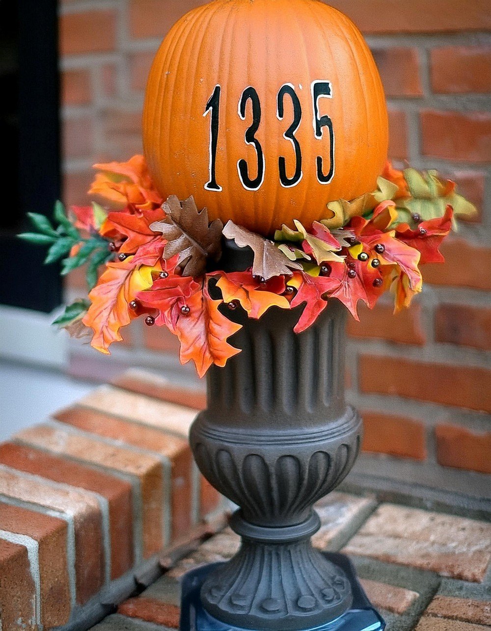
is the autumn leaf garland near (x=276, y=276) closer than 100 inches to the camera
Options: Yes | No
Yes
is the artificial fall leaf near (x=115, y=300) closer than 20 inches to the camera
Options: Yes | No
No
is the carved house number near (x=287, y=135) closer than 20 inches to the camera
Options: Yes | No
No
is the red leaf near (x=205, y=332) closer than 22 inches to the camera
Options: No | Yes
No
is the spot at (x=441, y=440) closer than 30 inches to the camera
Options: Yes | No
No
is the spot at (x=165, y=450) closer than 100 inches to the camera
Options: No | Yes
Yes
